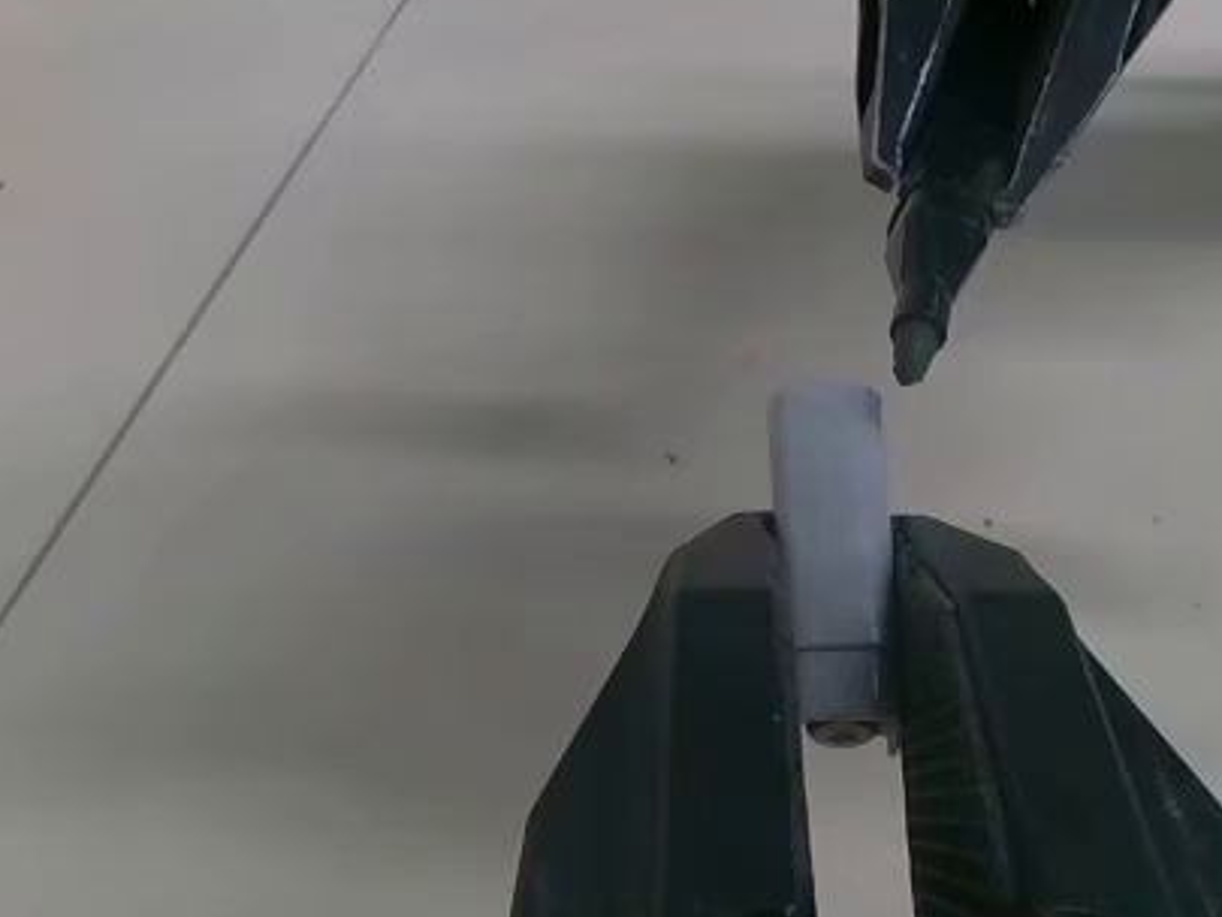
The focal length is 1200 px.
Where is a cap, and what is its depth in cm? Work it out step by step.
Position in the image: (831, 550)
Edge pixels: (822, 384), (850, 744)
Size in the image = sqrt((850 - 822)^2 + (744 - 384)^2) = 361 px
Real size: about 2.9 cm
Depth = focal length * real size / size in the image = 1200 * 2.9 / 361 = 9.6 cm
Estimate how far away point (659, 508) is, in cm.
20.0
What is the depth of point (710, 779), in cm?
6.6
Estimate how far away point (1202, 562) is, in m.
0.188
